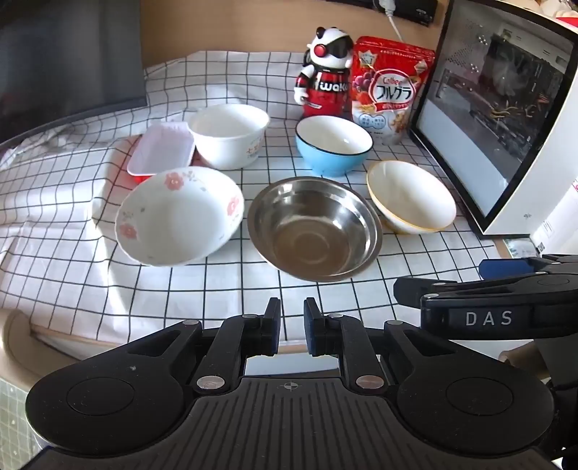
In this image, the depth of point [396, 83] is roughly 50.1 centimeters.
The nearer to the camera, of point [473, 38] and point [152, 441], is point [152, 441].
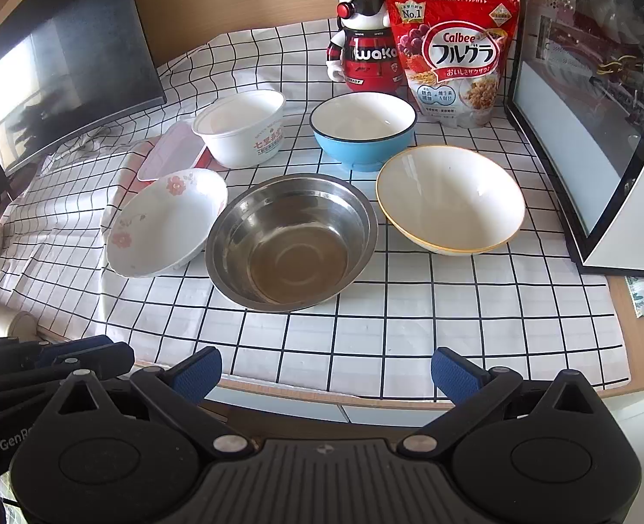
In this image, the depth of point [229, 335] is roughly 31.9 centimeters.
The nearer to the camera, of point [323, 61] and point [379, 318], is point [379, 318].
